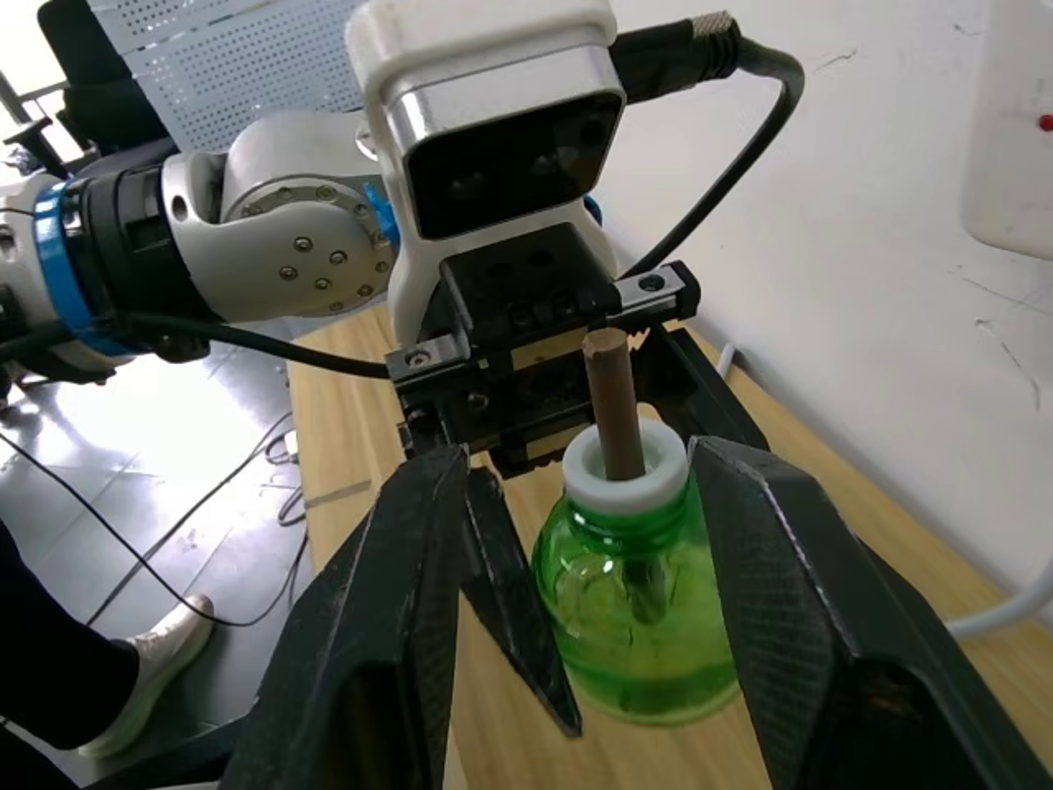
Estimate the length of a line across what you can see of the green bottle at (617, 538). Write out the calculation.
Physical size ≈ 5.6 cm
Endpoints: (594, 426), (655, 723)
Apparent size = √((655 − 594)² + (723 − 426)²) = 303 px
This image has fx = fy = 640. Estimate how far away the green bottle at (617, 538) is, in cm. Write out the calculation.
Depth = focal length × physical size ÷ apparent size = 640 × 5.6 ÷ 303 = 11.8 cm
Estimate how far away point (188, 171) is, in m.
0.20
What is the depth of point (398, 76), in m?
0.10
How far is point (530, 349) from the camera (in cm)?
14.4
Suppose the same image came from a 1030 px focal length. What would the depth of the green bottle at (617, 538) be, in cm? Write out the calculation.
Depth = focal length × physical size ÷ apparent size = 1030 × 5.6 ÷ 303 = 19.0 cm
